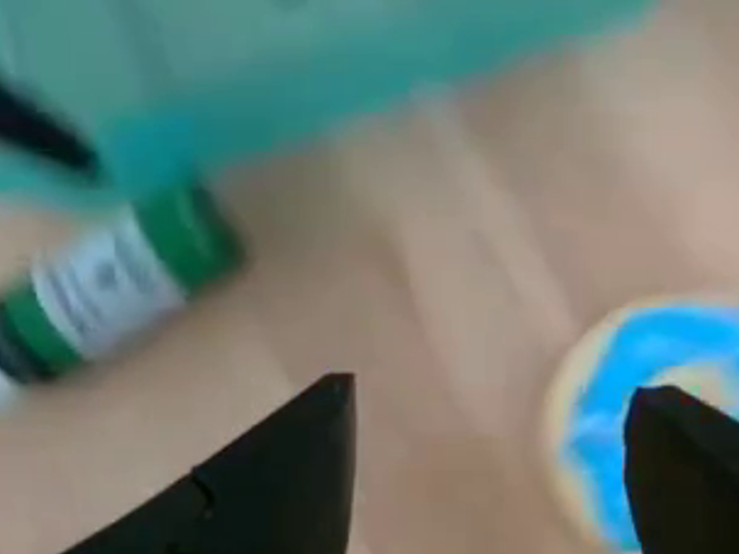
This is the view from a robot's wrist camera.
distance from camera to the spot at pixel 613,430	0.229 m.
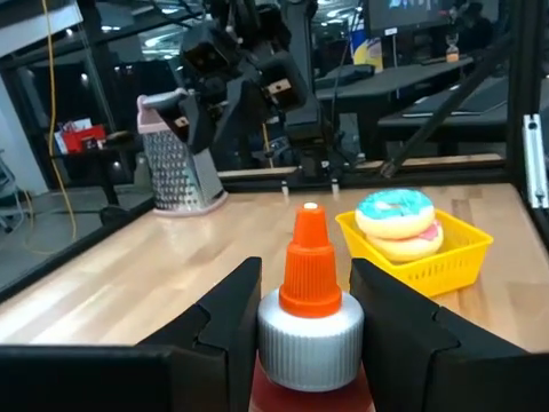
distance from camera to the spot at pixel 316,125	0.701 m.
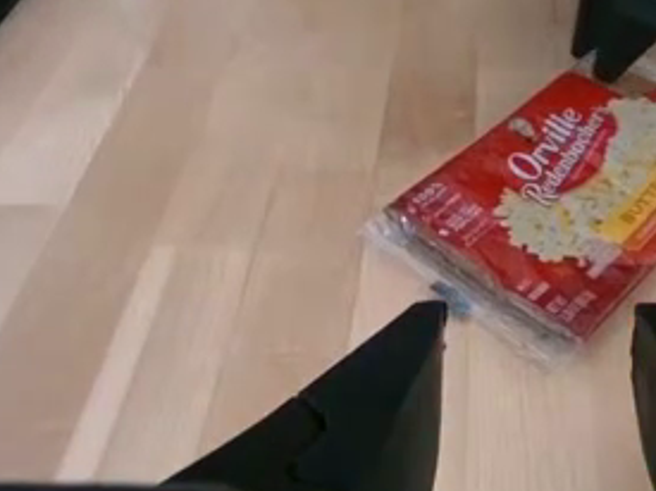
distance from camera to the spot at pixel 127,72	0.451 m.
